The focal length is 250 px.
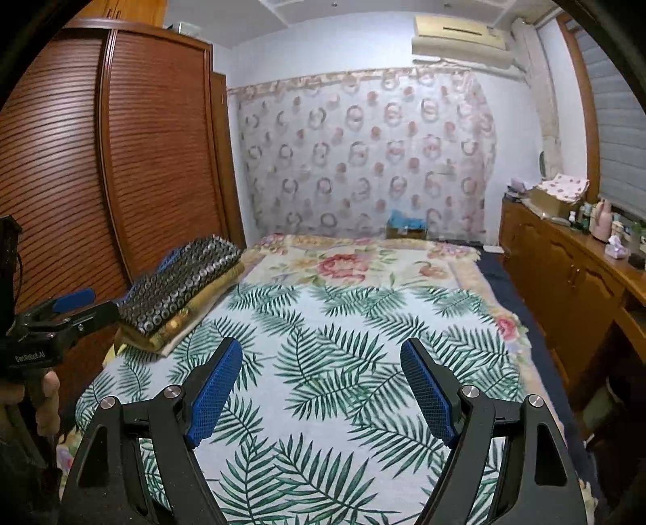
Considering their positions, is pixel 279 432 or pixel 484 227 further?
pixel 484 227

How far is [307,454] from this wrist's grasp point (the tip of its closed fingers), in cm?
20.7

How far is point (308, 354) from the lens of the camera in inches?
15.78

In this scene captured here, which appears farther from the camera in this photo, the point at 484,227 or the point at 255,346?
the point at 484,227

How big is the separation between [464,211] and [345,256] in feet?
3.930

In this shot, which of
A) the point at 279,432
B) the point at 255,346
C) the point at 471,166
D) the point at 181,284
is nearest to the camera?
the point at 279,432

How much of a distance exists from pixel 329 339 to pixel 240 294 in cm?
26.3

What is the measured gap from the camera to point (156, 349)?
16.13 inches

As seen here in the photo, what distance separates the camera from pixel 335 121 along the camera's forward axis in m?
1.813

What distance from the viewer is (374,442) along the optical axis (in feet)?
0.829

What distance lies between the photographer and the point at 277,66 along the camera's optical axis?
169.3 cm

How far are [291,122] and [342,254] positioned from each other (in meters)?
1.386

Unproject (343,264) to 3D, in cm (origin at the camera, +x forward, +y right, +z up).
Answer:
(121.5, 10.9, 5.0)

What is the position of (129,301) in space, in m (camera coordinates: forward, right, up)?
(0.477, -0.447, -0.062)

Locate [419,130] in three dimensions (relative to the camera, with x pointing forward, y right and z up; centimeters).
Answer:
(164.7, 75.8, 110.9)

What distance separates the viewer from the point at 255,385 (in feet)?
1.127

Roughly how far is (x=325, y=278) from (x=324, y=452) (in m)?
0.878

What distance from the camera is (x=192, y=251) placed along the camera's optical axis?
640 mm

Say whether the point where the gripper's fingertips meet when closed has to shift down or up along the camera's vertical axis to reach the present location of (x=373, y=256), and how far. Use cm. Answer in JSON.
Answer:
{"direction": "up", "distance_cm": 13.1}

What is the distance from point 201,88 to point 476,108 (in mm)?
1921

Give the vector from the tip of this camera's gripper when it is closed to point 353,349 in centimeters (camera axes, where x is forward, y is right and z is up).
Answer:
(26.9, 5.1, -8.3)

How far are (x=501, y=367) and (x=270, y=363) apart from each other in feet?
1.189

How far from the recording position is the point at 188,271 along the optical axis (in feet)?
1.865

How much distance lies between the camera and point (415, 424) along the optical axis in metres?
0.263

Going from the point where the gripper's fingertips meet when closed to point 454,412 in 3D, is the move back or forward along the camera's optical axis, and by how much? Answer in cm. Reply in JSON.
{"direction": "back", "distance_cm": 6.1}

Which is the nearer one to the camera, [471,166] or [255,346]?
[255,346]

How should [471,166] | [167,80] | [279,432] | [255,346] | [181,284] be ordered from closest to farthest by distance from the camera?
[279,432]
[255,346]
[181,284]
[167,80]
[471,166]
